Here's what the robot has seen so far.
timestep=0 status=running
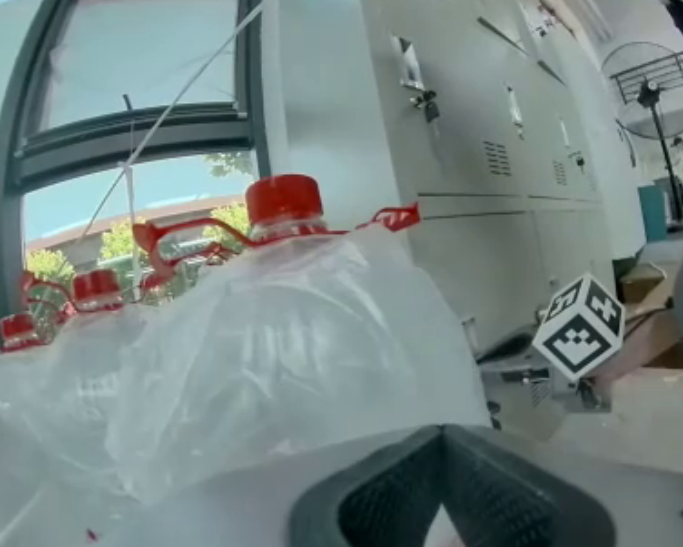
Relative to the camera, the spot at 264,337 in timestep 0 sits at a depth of 14.6 centimeters.
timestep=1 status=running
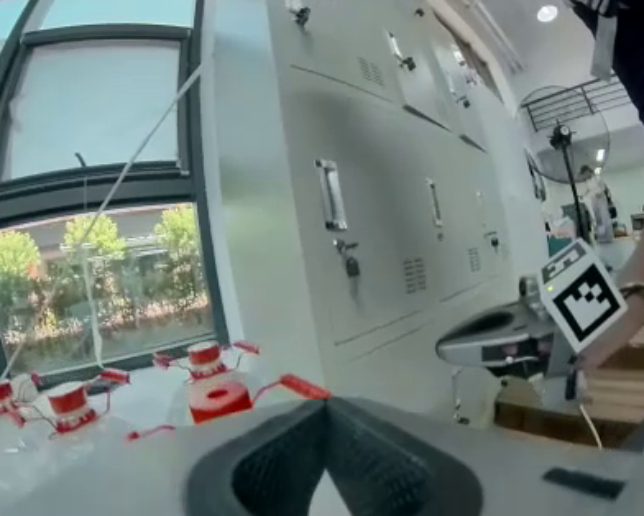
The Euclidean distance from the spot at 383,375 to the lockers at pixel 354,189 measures 32.6 centimeters.
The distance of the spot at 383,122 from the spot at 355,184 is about 21.5 centimeters.
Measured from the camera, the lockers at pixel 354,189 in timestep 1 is 41.9 centimeters away.
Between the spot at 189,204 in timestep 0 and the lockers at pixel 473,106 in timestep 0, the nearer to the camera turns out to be the lockers at pixel 473,106 in timestep 0.
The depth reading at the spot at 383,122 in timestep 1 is 51.6 centimeters.
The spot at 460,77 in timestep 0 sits 44.2 centimeters from the camera.
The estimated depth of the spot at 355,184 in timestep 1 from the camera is 42.4 centimeters.
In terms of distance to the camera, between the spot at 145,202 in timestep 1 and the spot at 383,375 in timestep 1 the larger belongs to the spot at 145,202 in timestep 1.
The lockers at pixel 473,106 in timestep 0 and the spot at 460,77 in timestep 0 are 6.7 centimeters apart.
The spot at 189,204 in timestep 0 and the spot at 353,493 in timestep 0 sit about 102.3 centimeters from each other.
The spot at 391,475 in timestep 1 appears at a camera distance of 6.1 centimeters.
